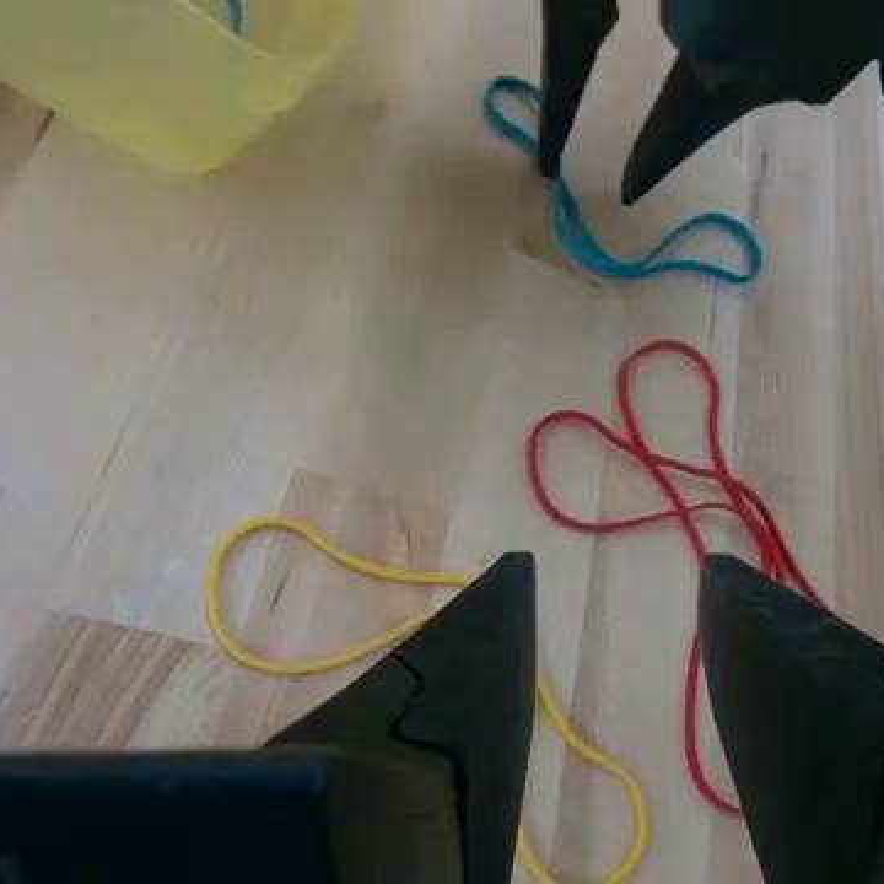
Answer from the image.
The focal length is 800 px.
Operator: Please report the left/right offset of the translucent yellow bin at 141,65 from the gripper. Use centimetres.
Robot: Left 10.6 cm
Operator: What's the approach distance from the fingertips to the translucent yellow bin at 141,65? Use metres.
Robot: 0.106 m
